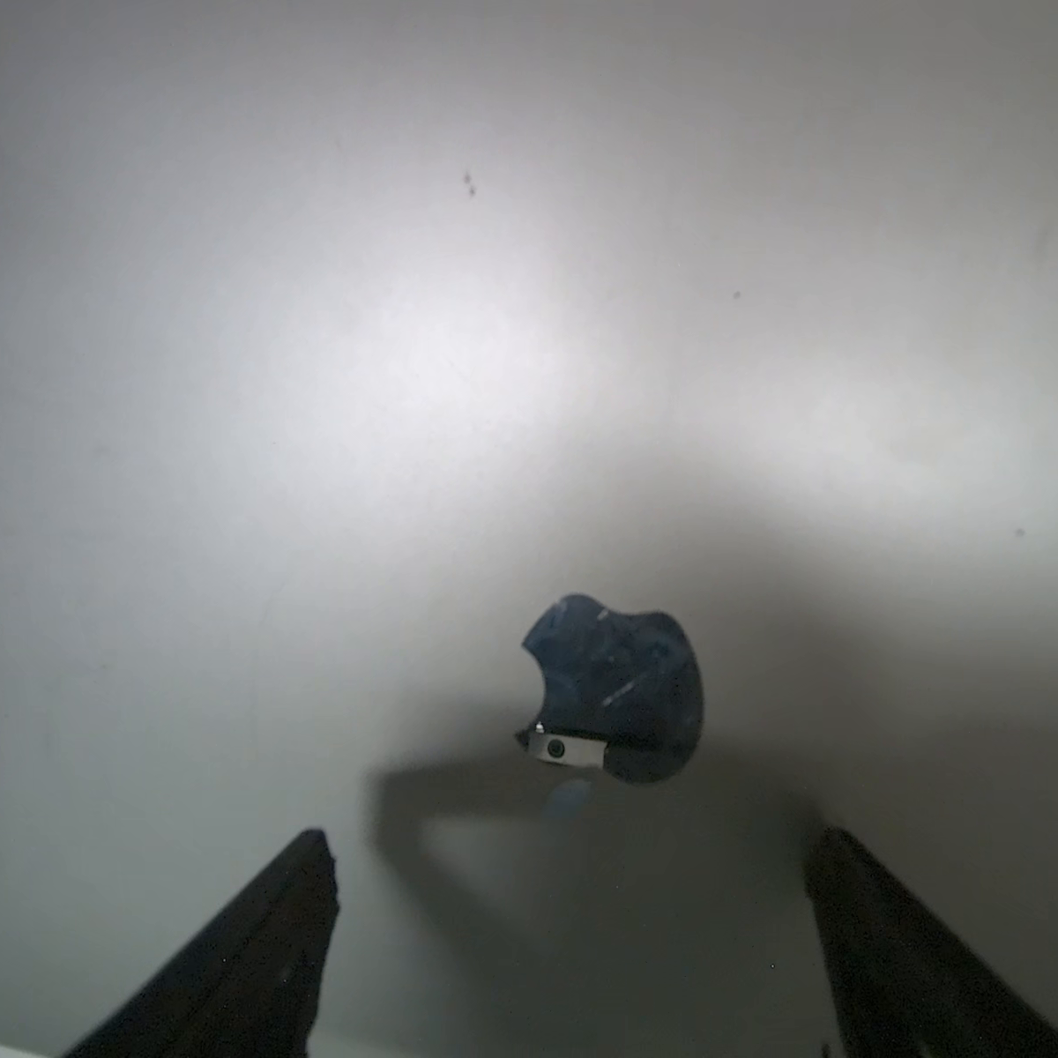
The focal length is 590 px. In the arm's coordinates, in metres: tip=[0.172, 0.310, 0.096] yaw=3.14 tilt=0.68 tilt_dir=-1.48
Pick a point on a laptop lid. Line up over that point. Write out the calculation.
Laptop lid: pixel (363, 368)
Going straight down, the gripper lands at: (580, 840)
Error right in the picture ≈ -0.031 m
Error up in the picture ≈ 0.070 m
Picture right, in the arm's axes = (cos(yaw), sin(yaw)) = (cos(3.14), sin(3.14)) = (-1.000, 0.002)
Picture up, in the arm's axes = (-sin(yaw), cos(yaw)) = (-0.002, -1.000)
Move = error right * picture right + error up * picture up = -0.031 * (-1.000, 0.002) + 0.070 * (-0.002, -1.000) = (0.031, -0.070) m
Target = tip + move = (0.172, 0.310) + (0.031, -0.070) = (0.203, 0.240) m
Length of the move = sqrt(0.031^2 + (-0.070)^2) = 0.077 m
Lined up to begin with (within 0.02 m)? 0.077 >= 0.02, so no
